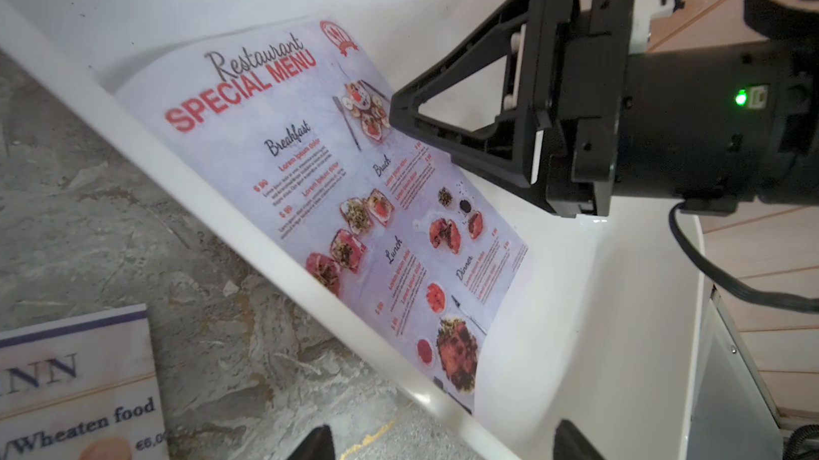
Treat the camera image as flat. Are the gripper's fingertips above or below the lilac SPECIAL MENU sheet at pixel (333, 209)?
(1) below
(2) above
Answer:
1
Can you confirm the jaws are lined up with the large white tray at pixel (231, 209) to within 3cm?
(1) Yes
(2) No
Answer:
2
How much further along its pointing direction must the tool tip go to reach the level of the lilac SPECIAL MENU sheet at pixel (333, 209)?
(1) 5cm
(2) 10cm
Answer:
2
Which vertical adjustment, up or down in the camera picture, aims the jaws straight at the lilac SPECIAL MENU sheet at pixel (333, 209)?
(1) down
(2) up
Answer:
2
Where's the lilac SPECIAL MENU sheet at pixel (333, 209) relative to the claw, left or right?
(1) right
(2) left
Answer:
2
